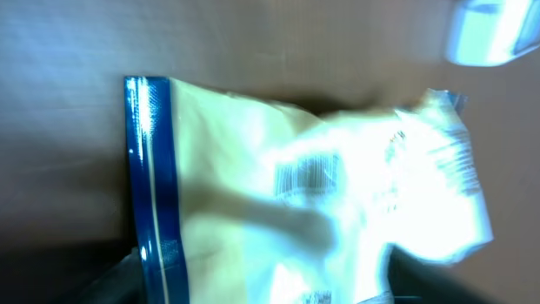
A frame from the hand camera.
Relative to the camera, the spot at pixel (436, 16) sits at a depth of 0.325 meters.
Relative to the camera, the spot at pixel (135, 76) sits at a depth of 0.082 meters.
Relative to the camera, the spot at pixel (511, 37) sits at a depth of 0.361 meters.
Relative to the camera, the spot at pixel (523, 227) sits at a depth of 0.610 meters.
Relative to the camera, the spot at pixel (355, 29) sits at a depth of 0.178 meters.
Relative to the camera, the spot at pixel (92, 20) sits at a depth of 0.071 meters.
